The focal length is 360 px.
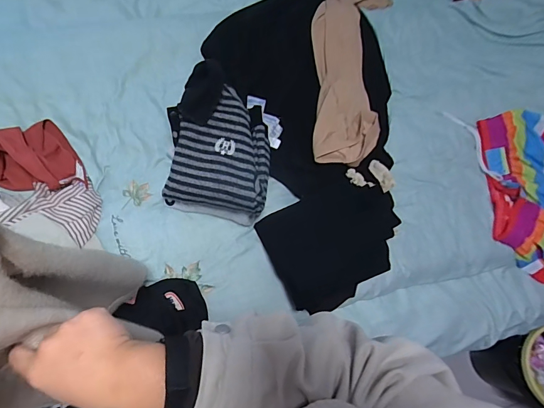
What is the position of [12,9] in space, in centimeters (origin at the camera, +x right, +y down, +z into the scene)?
(-80.0, -59.9, 102.7)

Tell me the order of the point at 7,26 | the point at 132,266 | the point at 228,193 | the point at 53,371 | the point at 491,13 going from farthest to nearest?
the point at 491,13
the point at 7,26
the point at 228,193
the point at 132,266
the point at 53,371

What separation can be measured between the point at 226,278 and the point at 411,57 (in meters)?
0.836

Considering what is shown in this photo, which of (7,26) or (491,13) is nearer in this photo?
(7,26)

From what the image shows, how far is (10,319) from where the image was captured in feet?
0.892

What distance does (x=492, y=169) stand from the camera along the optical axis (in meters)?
1.027

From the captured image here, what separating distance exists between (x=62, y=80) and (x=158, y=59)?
262mm

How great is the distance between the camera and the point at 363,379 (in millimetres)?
285

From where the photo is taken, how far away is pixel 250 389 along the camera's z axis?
0.932 ft

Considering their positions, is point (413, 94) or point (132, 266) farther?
point (413, 94)

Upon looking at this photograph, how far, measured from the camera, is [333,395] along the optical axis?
0.281 metres

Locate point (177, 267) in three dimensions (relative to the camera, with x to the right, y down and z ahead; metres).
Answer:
(-0.224, 0.150, 0.829)

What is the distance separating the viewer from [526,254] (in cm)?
100.4

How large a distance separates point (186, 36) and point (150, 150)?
14.53 inches

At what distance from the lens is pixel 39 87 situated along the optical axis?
89.2 cm

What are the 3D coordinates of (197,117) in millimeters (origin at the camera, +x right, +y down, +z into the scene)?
(-160, -183, 748)

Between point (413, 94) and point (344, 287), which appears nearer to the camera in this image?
point (344, 287)

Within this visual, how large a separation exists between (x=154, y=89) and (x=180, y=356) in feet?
2.742

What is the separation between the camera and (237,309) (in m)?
0.813

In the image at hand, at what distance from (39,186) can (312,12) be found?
2.975 feet

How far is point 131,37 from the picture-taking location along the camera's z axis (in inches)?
38.84

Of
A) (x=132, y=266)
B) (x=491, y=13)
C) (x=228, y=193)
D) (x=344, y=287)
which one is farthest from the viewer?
(x=491, y=13)

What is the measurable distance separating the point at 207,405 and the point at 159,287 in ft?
1.872
